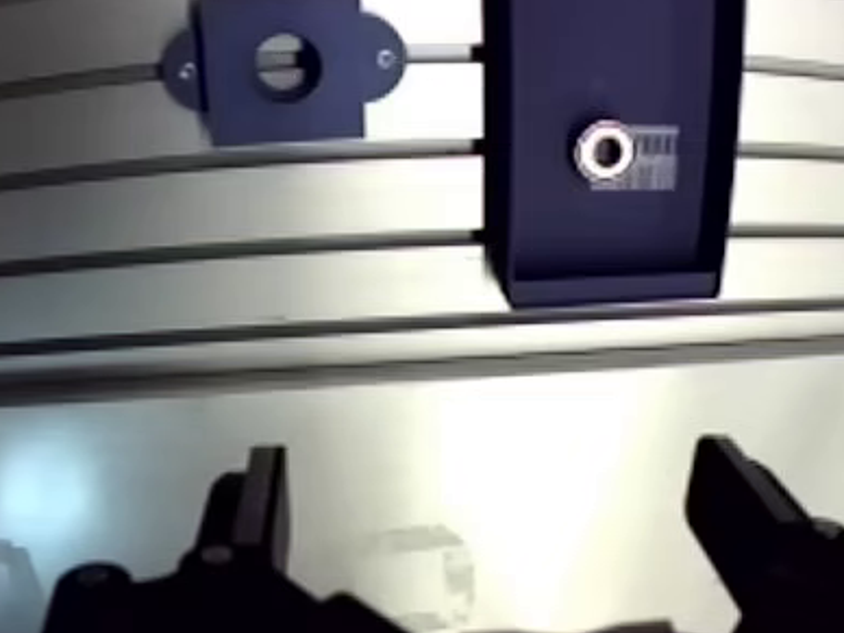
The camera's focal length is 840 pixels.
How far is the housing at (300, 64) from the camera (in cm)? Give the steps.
Real size ≈ 12.1 cm
Endpoints: (159, 71), (405, 60)
Size in pixels = √((405 - 159)² + (71 - 60)²) = 246 px
Distance from the camera = focal length · real size / size in pixels = 840 · 12.1 / 246 = 41.3 cm
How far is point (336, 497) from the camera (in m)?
0.511
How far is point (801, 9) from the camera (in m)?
0.384
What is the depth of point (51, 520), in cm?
50.8
